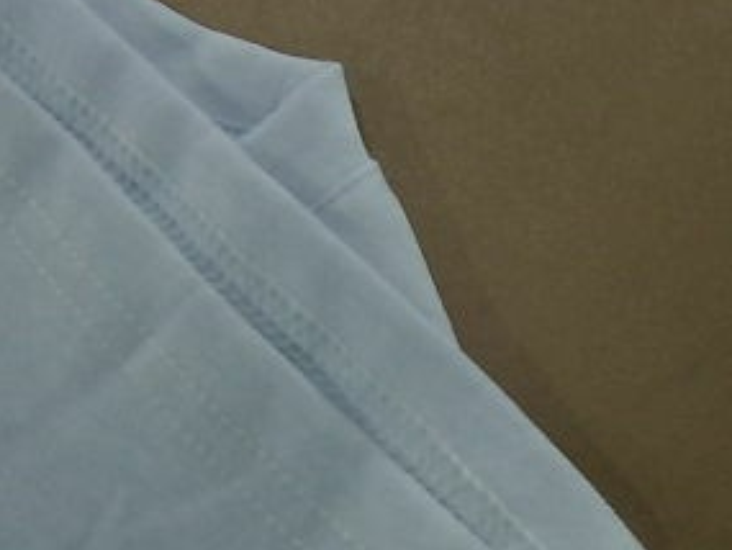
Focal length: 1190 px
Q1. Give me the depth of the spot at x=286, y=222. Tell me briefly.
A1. Seen from the camera, the spot at x=286, y=222 lies at a depth of 20.2 cm.

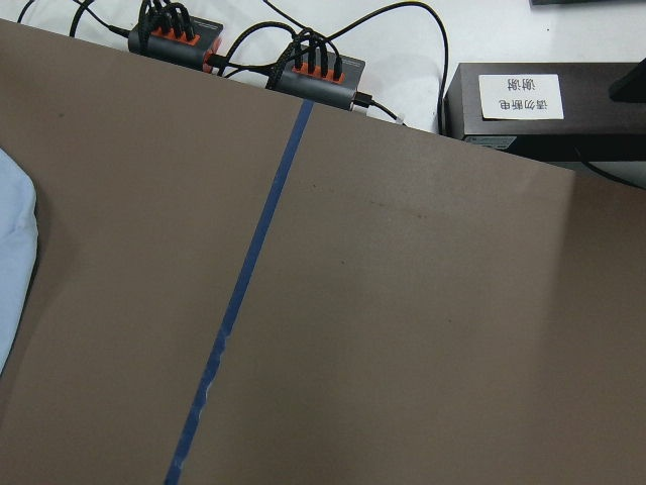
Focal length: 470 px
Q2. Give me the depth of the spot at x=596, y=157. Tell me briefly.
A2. Seen from the camera, the spot at x=596, y=157 lies at a depth of 50.4 cm.

